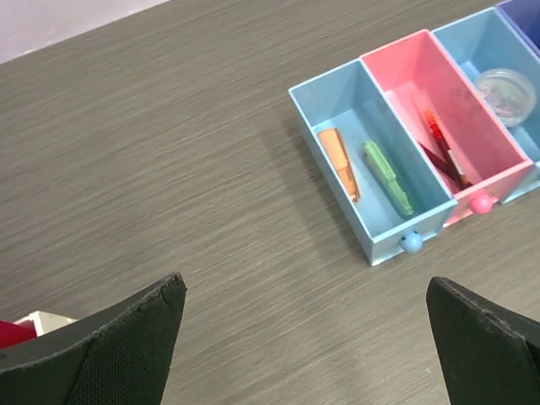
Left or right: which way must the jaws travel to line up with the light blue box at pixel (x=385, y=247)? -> It's right for the light blue box at pixel (x=385, y=247).
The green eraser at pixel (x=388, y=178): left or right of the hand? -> Right, no doubt.
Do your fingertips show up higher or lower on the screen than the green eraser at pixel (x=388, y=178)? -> The fingertips are lower in the image.
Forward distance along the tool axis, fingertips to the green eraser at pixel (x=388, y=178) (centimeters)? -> Still 20.2 centimeters.
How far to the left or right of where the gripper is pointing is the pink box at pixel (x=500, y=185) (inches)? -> That's 6.3 inches to the right.
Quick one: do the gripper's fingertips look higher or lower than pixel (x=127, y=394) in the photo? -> The gripper's fingertips are higher in the photo.
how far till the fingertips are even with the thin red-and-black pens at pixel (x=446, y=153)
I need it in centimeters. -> It's 23.6 centimeters.
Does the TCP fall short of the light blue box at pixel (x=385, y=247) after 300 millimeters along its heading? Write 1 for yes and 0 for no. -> 0
